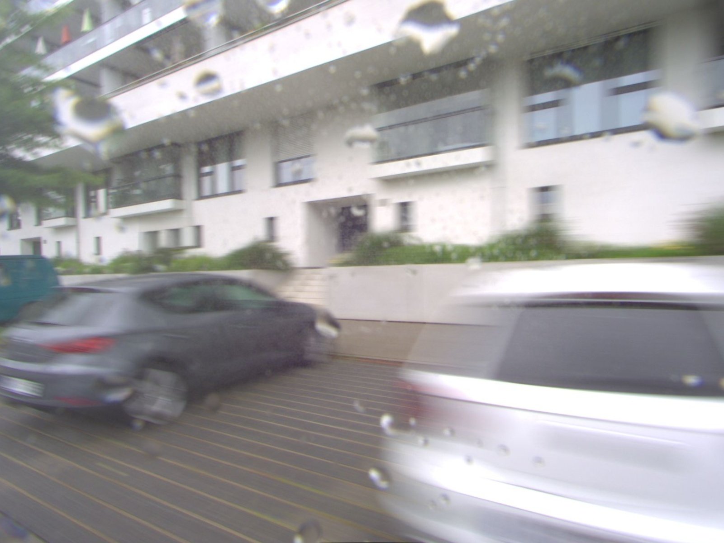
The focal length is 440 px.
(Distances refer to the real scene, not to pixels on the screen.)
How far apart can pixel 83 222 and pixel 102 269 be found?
7.22 m

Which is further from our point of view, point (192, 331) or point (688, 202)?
point (688, 202)

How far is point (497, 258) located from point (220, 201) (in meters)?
11.9

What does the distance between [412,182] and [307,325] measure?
7862 mm

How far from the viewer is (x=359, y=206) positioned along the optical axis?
17.0 m

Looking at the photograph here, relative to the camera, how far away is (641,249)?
8890 millimetres

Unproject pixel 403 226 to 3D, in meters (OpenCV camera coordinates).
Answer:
(1.27, -1.32, 13.43)

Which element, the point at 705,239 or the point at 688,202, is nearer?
the point at 705,239

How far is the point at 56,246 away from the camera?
2507cm

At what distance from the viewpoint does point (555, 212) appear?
36.5ft

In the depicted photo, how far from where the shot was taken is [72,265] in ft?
64.1

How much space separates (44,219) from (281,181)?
16.5m

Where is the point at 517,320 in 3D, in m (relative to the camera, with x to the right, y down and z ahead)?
(0.72, 0.22, 2.03)

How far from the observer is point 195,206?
18505 millimetres

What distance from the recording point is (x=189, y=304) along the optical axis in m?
4.90

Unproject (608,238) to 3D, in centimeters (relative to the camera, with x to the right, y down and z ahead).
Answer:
(581, -74, 1037)

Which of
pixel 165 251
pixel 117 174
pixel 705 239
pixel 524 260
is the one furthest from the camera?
pixel 117 174

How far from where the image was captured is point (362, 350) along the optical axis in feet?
23.8

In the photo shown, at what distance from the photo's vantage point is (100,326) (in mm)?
3994

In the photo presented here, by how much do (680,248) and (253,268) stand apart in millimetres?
10489

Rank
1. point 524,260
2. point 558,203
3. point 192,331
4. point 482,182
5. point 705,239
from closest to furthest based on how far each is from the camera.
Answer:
point 192,331 < point 705,239 < point 524,260 < point 558,203 < point 482,182

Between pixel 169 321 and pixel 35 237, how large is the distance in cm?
2987

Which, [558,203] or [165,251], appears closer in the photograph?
[558,203]
